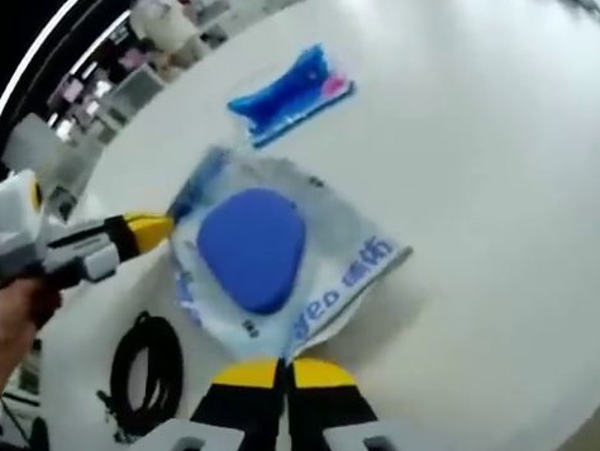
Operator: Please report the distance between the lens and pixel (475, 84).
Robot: 7.4 inches
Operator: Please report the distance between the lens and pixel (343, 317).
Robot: 4.6 inches
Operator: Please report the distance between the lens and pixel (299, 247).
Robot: 6.2 inches
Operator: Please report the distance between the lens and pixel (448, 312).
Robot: 4.7 inches
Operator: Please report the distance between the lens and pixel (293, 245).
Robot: 6.2 inches
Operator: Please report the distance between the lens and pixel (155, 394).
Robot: 6.3 inches
